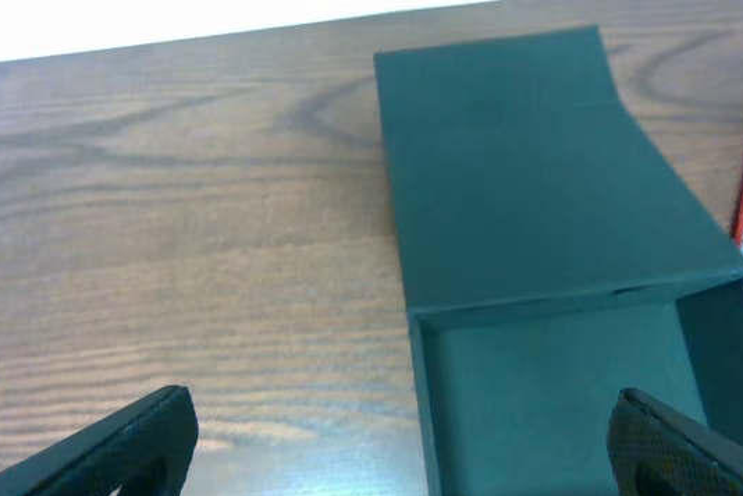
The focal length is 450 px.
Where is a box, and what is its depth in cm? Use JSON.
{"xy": [576, 269], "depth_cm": 26.5}
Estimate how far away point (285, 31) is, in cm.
41.2
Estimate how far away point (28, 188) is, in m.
0.377
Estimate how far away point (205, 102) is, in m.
0.394
